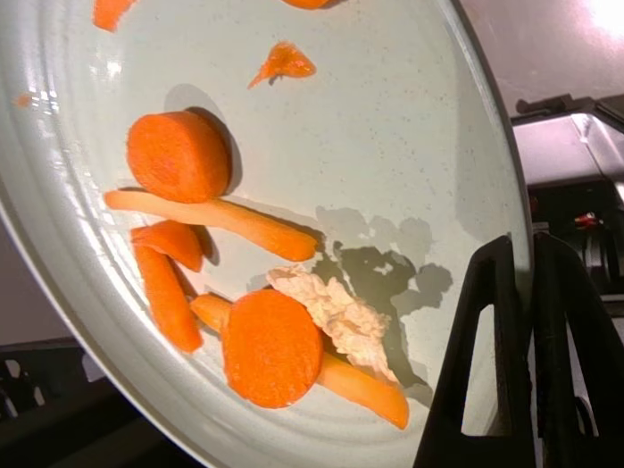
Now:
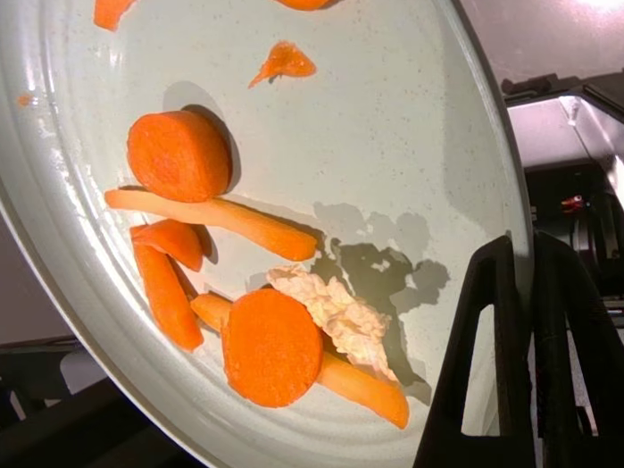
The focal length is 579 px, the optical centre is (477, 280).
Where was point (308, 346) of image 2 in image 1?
moved
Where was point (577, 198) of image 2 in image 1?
[589, 215]
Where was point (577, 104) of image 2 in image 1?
[589, 121]
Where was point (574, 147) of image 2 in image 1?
[586, 164]
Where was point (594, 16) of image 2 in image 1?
[608, 38]
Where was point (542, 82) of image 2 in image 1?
[556, 102]
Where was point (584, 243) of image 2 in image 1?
[596, 259]
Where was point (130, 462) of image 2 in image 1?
[142, 435]
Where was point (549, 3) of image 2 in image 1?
[564, 25]
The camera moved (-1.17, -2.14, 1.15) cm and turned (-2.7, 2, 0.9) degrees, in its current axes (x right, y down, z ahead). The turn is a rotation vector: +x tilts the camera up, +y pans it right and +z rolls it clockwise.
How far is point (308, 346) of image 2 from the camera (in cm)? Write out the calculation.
In image 1: it moved, so can't triangulate
Depth ~ 21.5 cm
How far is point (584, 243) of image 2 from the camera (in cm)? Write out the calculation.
In image 1: (596, 259)
Lens distortion: small
Without the rotation = (596, 259) rotated by (2.7, -2, -0.9) degrees = (575, 230)
Shift in y = 230 - 243 = -13 px
Pixels from centre = 230 - 280 = -50 px
Depth = (focal length * move down - pixels from centre * move ahead) / shift = (579 * (-2.14) - (-50) * 1.15) / (-13) = (-1239.06 - (-57.5)) / (-13) = -1181.56 / (-13) = 90.9 cm
